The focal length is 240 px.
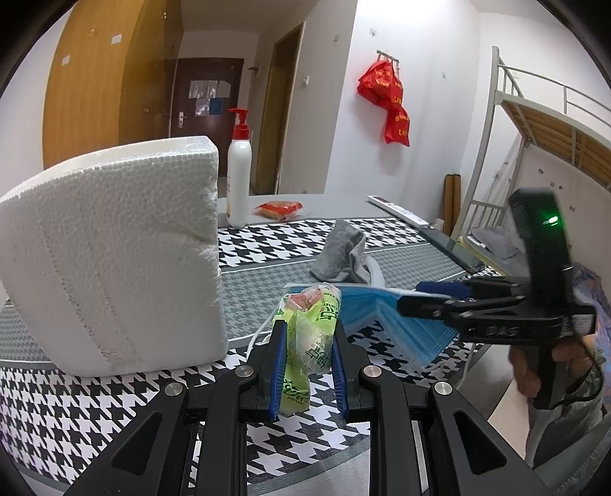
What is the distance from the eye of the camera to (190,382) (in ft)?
0.511

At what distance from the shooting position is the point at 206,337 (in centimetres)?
15.5

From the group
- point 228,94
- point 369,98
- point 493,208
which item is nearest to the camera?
point 369,98

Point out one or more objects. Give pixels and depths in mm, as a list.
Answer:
- big white foam block [115,259]: 94 mm
- green plastic packet [311,336]: 100 mm
- white pump bottle [238,179]: 341 mm

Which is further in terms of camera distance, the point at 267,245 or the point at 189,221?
the point at 267,245

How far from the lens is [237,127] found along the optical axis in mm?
313

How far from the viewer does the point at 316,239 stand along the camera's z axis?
0.391 meters

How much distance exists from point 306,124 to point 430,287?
1.734m

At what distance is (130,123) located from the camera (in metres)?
0.960

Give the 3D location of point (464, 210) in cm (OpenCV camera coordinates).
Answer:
(99.5, -34.9, 121.3)

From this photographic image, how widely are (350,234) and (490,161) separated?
2.381 meters

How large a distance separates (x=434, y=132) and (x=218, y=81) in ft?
10.231

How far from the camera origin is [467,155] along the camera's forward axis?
1.828 metres

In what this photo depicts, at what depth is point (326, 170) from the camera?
1420 millimetres

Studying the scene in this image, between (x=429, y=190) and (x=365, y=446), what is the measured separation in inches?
89.09

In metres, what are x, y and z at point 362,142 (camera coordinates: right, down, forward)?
(0.364, -0.818, 1.373)

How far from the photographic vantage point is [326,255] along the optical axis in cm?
29.4

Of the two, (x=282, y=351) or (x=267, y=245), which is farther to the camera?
(x=267, y=245)
